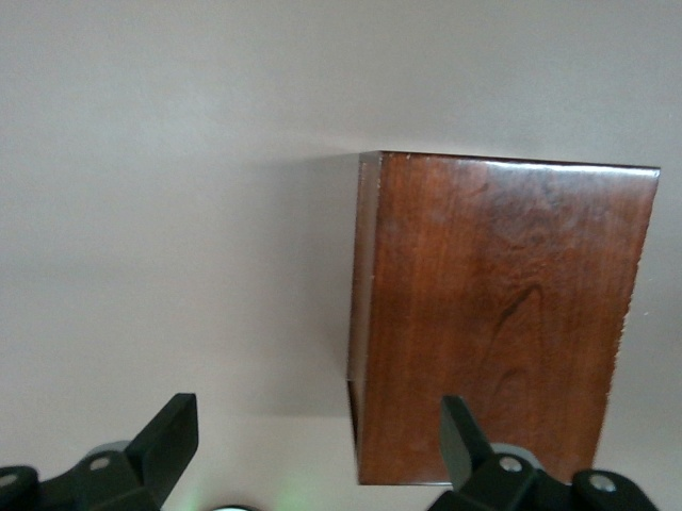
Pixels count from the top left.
1. 0.5 m forward along the gripper axis — would that still leave it short of the block?
(A) Yes
(B) No
B
2. The block right of the gripper?
(A) Yes
(B) No
A
